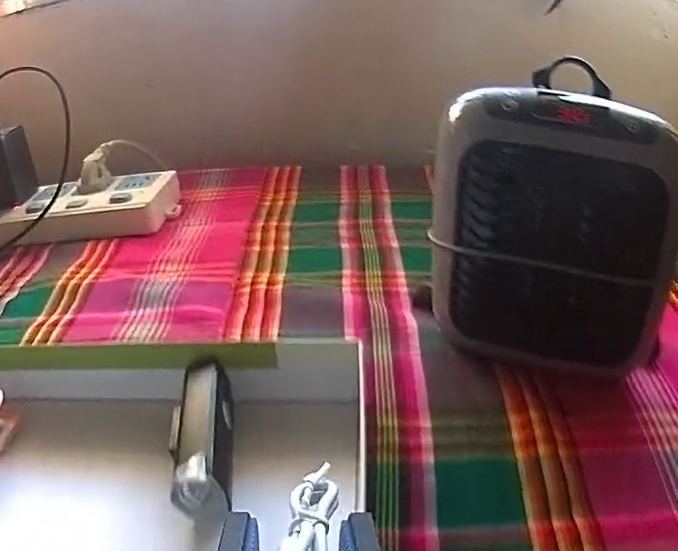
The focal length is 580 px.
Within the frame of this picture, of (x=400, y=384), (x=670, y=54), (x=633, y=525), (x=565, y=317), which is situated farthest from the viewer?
(x=670, y=54)

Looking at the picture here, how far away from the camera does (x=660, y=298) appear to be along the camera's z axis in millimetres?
235

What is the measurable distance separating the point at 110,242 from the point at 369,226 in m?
0.20

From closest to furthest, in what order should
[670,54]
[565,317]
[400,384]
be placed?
[565,317]
[400,384]
[670,54]

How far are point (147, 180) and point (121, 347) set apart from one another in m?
0.26

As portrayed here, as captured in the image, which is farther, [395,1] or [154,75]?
[154,75]

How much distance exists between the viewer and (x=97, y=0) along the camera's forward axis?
1.691ft

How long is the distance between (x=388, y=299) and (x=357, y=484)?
0.17 metres

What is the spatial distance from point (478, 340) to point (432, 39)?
0.34 m

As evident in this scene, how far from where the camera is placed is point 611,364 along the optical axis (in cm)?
25.5

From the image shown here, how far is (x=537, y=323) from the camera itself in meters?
0.26

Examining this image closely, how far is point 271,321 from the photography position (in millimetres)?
325

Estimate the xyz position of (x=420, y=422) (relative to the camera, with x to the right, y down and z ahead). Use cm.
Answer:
(3.7, 6.5, 25.3)

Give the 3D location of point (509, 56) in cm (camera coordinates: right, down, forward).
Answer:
(16.0, -21.1, 50.6)

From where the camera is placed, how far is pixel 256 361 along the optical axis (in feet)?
0.83

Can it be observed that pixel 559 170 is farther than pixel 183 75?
No

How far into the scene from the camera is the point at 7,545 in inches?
7.51

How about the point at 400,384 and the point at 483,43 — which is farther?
the point at 483,43

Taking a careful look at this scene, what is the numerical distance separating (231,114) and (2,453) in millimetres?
412

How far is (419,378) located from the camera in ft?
0.92

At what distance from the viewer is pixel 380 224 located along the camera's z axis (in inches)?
17.11

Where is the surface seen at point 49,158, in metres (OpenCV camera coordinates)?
(-0.319, -0.143, 0.590)

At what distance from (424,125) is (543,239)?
0.33 m
